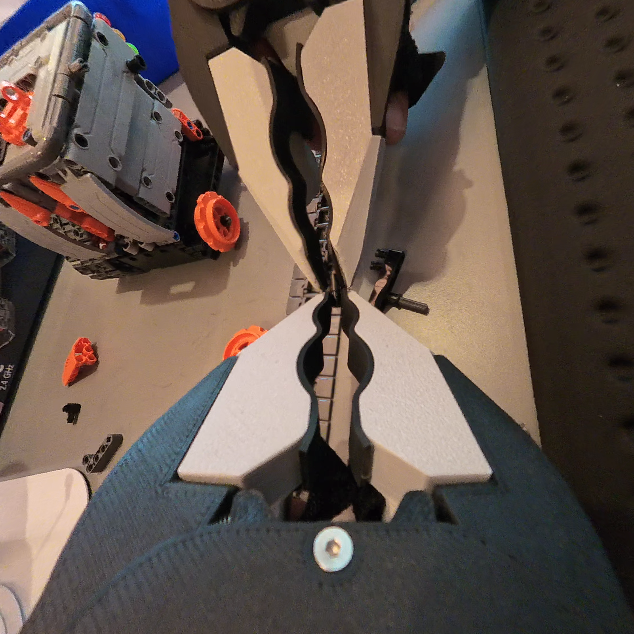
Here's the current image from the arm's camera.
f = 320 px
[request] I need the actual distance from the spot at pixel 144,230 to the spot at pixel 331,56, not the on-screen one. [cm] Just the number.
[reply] 14.2
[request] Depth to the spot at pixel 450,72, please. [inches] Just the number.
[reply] 8.2
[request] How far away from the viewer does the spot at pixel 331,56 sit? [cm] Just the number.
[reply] 11.7
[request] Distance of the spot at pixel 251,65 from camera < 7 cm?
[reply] no
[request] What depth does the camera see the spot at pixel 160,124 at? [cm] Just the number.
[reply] 22.0
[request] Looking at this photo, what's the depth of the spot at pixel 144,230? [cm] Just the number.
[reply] 20.0
